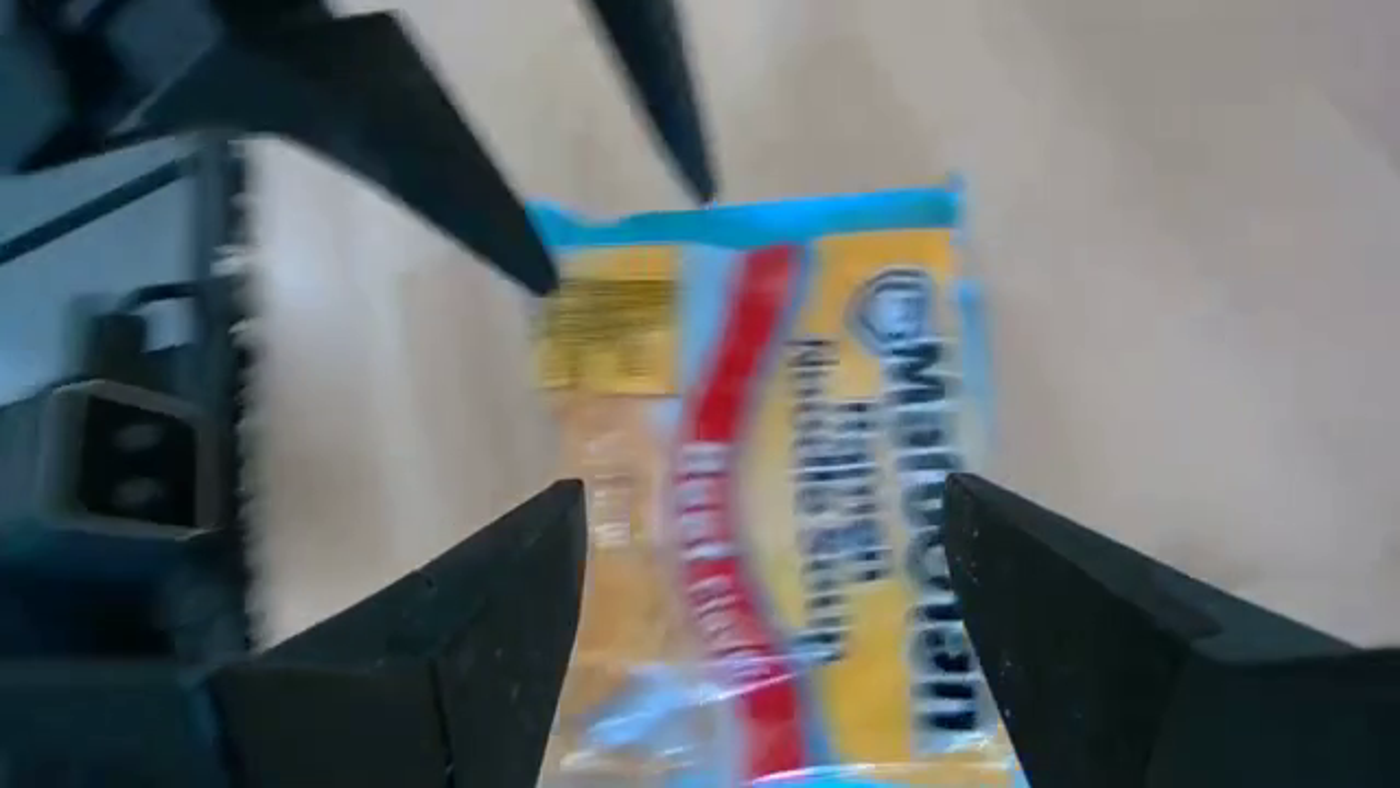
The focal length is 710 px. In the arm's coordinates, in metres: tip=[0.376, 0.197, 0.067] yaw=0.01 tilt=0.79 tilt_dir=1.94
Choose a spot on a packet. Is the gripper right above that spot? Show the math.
Packet: pixel (766, 482)
Where the gripper would land: (817, 554)
Gap right in the picture ≈ -0.010 m
Gap up in the picture ≈ 0.015 m
Picture right, in the arm's axes = (cos(yaw), sin(yaw)) = (cos(0.01), sin(0.01)) = (1.000, 0.010)
Picture up, in the arm's axes = (-sin(yaw), cos(yaw)) = (-0.010, 1.000)
Move = gap right × picture right + gap up × picture up = -0.010 × (1.000, 0.010) + 0.015 × (-0.010, 1.000) = (-0.010, 0.015) m
Target = tip + move = (0.376, 0.197) + (-0.010, 0.015) = (0.366, 0.212) m
Distance to move = √((-0.010)² + 0.015²) = 0.018 m
Lined up (within 0.02 m)? 0.018 < 0.02, so yes
